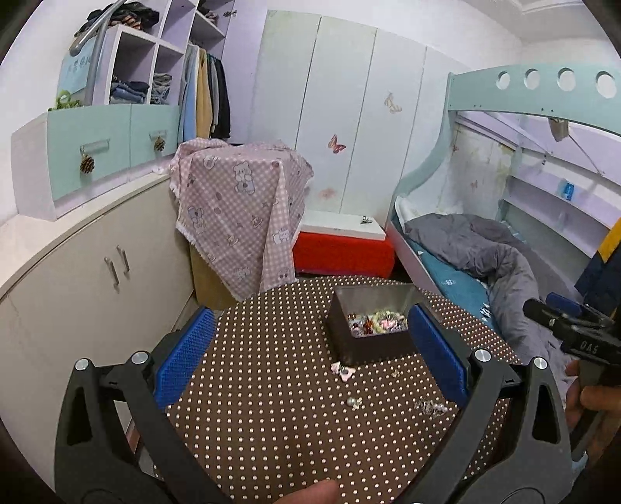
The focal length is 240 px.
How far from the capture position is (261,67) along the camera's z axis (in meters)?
1.28

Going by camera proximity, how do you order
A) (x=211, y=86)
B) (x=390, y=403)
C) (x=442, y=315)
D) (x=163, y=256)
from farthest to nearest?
(x=211, y=86)
(x=163, y=256)
(x=442, y=315)
(x=390, y=403)

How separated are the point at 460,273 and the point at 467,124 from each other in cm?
119.9

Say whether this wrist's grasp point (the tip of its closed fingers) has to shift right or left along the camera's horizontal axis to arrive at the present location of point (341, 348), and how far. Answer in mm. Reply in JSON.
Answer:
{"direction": "right", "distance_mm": 39}

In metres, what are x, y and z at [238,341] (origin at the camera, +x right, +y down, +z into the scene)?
(-0.102, 0.140, 0.299)

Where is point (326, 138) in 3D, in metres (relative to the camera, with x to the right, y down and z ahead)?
(0.103, -0.689, 1.535)

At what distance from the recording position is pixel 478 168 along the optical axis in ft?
5.23

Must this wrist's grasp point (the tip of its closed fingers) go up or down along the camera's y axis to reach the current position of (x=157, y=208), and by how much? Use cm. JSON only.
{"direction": "up", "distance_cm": 15.3}

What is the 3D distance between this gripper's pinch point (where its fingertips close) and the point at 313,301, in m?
0.28

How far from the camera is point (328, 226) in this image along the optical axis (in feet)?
4.99

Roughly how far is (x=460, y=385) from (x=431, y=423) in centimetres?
25.2

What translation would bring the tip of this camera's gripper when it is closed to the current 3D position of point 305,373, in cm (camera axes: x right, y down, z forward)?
(-0.8, 13.5, 14.0)

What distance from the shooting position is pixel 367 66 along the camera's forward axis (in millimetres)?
1293

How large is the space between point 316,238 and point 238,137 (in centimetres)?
83.6

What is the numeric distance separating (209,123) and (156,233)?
64.6 centimetres

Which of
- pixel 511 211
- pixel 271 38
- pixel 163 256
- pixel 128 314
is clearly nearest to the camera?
pixel 128 314

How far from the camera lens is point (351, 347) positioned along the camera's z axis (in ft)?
0.87

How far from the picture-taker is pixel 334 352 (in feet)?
1.01

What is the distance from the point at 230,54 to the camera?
3.756ft

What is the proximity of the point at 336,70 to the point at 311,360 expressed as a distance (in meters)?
1.66

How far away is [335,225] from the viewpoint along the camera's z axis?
1549mm

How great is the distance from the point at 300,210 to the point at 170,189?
31.22 inches

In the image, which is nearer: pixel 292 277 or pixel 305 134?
pixel 292 277

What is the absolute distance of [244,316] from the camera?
34.4cm

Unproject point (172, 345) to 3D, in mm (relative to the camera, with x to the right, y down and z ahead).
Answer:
(-53, 40, 73)

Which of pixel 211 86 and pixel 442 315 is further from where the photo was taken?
pixel 211 86
